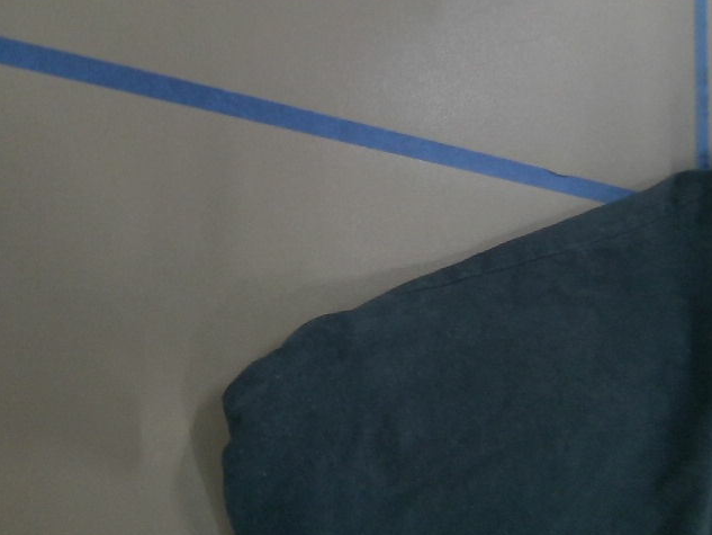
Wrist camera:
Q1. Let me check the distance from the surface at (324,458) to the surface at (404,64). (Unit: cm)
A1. 16.6 centimeters.

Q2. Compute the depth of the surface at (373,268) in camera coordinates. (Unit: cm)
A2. 21.4 centimeters.

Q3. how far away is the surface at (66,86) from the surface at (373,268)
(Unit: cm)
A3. 12.9 centimeters.

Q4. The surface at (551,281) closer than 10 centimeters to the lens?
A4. No.

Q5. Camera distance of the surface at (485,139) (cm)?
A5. 24.0 centimeters.

